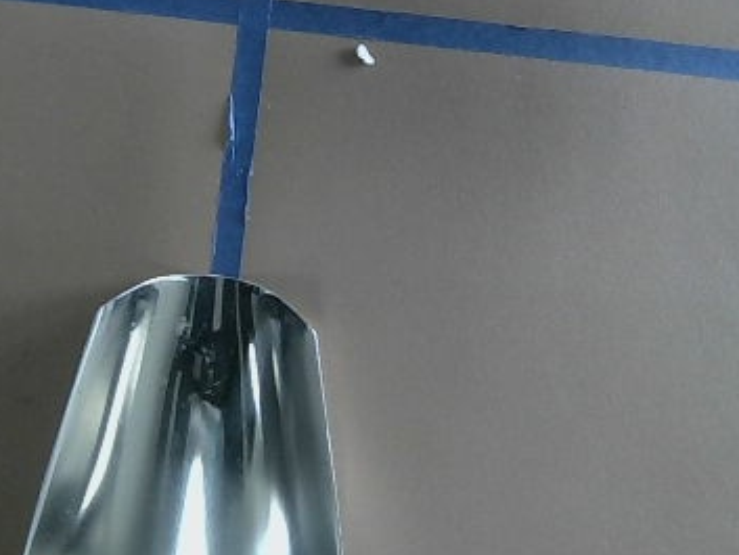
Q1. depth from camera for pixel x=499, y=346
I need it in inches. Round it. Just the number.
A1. 13

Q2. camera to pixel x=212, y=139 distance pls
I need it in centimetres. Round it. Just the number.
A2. 32

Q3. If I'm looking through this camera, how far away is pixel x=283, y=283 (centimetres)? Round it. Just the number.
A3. 33

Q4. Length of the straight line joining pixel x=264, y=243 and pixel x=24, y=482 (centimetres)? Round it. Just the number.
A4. 11

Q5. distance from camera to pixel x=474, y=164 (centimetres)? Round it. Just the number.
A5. 33

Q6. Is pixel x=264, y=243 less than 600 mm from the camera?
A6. yes

